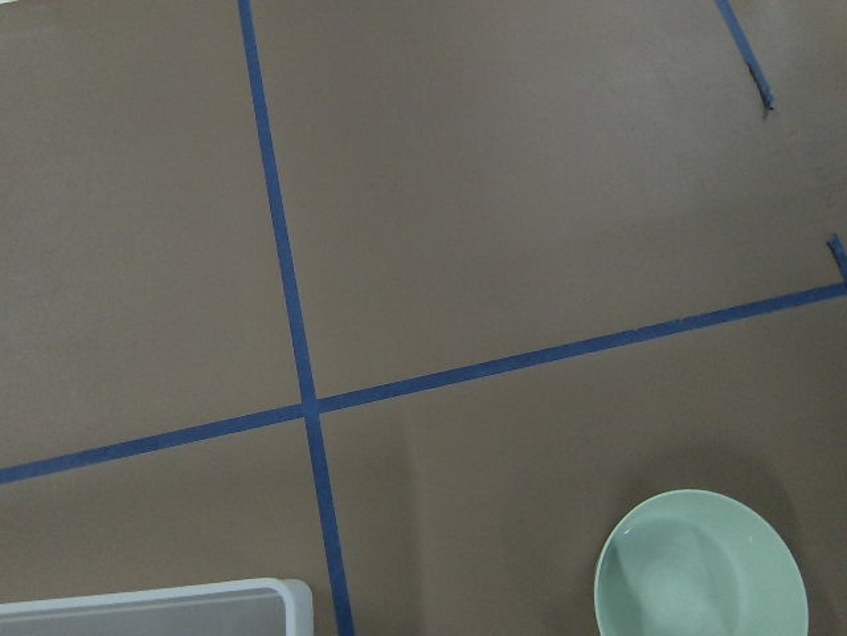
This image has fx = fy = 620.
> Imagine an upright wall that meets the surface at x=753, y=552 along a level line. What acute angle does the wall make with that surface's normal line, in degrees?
52
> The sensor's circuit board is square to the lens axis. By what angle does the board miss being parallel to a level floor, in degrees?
18
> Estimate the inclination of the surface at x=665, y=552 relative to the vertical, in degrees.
88
